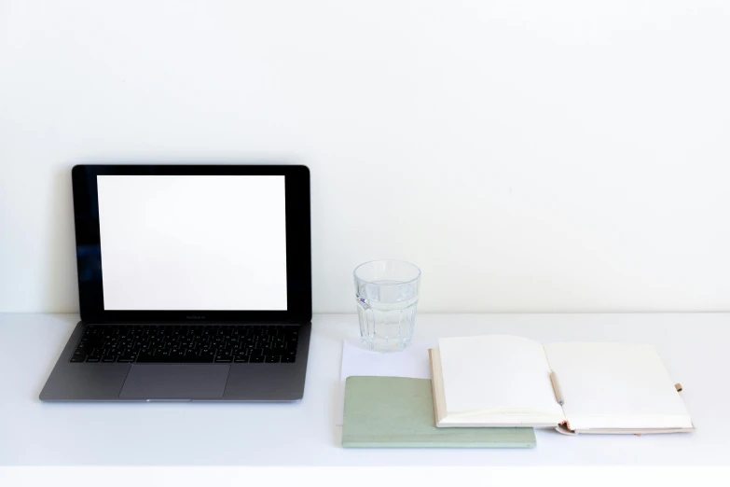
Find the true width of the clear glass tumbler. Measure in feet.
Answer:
0.2
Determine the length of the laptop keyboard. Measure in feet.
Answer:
0.9
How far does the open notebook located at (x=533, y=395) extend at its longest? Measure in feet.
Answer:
0.9
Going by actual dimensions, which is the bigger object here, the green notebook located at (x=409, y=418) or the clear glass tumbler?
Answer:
green notebook
